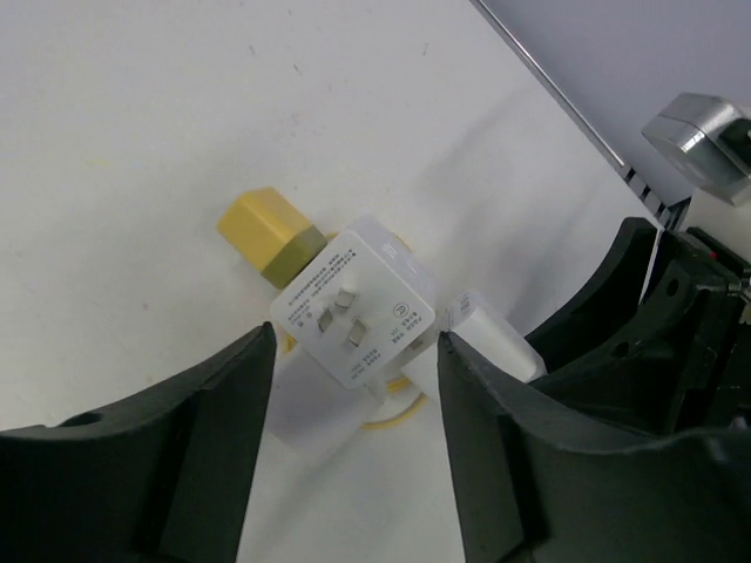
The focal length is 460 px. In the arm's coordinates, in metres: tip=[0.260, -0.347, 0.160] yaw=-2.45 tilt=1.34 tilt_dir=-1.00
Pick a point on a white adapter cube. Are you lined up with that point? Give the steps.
White adapter cube: pixel (360, 302)
Spot straight below the gripper: (255, 407)
Offset right in the image ≈ 0.024 m
Offset up in the image ≈ 0.037 m
Image right, in the arm's axes = (cos(yaw), sin(yaw)) = (cos(-2.45), sin(-2.45)) = (-0.770, -0.638)
Image up, in the arm's axes = (-sin(yaw), cos(yaw)) = (0.638, -0.770)
Move = offset right × image right + offset up × image up = 0.024 × (-0.770, -0.638) + 0.037 × (0.638, -0.770) = (0.005, -0.044) m
Goal = tip + move = (0.260, -0.347) + (0.005, -0.044) = (0.265, -0.391) m
Length of the move = √(0.005² + (-0.044)²) = 0.044 m
Lined up (within 0.02 m)? 0.044 ≥ 0.02, so no
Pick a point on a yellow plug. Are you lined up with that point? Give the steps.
Yellow plug: pixel (275, 237)
Spot straight below the gripper: (255, 407)
Offset right in the image ≈ -0.018 m, ignoring height (the point only appears right of the landing spot because of the viewpoint)
Offset up in the image ≈ 0.064 m
Image right, in the arm's axes = (cos(yaw), sin(yaw)) = (cos(-2.45), sin(-2.45)) = (-0.770, -0.638)
Image up, in the arm's axes = (-sin(yaw), cos(yaw)) = (0.638, -0.770)
Move = offset right × image right + offset up × image up = -0.018 × (-0.770, -0.638) + 0.064 × (0.638, -0.770) = (0.055, -0.038) m
Goal = tip + move = (0.260, -0.347) + (0.055, -0.038) = (0.315, -0.385) m
Length of the move = √(0.055² + (-0.038)²) = 0.067 m
Lined up (within 0.02 m)? 0.067 ≥ 0.02, so no
